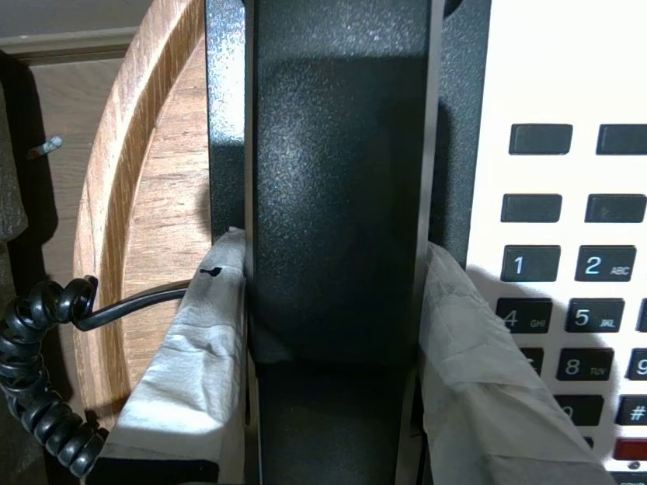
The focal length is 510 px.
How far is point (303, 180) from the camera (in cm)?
11.4
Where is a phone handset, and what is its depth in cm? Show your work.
Position in the image: (341, 222)
Edge pixels: (254, 259), (415, 259)
Apparent span = 415 - 254 = 161 px
Actual span ≈ 3.7 cm
Distance from the camera = focal length · actual span / apparent span = 510 · 3.7 / 161 = 11.7 cm
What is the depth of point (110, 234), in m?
0.186
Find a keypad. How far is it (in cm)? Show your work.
Position in the image: (620, 275)
Edge pixels: (577, 263), (633, 264)
Apparent span = √((633 - 577)² + (264 - 263)²) = 56 px
Actual span ≈ 1.5 cm
Distance from the camera = focal length · actual span / apparent span = 510 · 1.5 / 56 = 13.7 cm
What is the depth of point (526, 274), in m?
0.143
